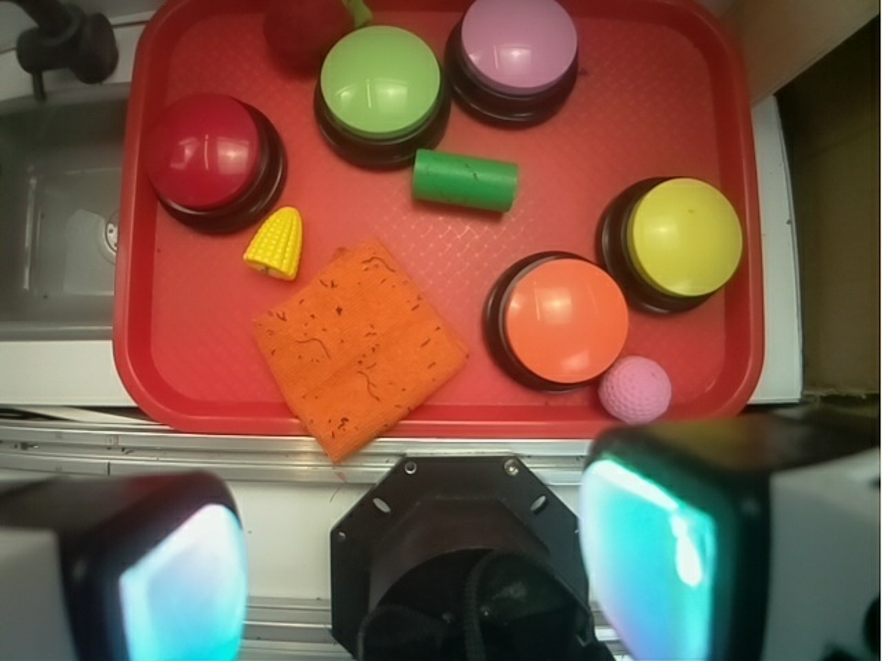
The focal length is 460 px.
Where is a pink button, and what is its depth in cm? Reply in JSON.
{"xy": [517, 50], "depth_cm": 26.0}
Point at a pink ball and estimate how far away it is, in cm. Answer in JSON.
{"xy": [637, 387], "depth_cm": 26.4}
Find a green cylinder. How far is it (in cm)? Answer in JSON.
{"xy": [465, 181], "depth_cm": 26.1}
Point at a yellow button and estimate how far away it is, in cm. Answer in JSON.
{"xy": [677, 238], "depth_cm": 25.3}
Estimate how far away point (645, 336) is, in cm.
28.8
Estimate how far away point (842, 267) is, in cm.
27.0
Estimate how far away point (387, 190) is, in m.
0.288
